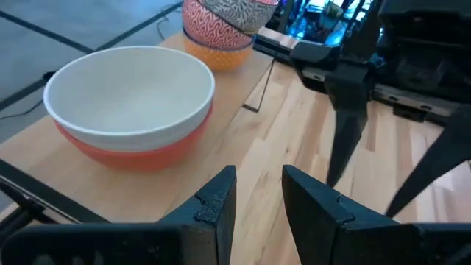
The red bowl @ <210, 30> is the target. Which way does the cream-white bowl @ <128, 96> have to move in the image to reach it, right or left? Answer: Right.
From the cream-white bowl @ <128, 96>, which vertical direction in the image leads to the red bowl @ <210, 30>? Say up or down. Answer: Up.
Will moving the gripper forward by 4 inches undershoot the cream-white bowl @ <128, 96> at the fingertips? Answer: Yes.
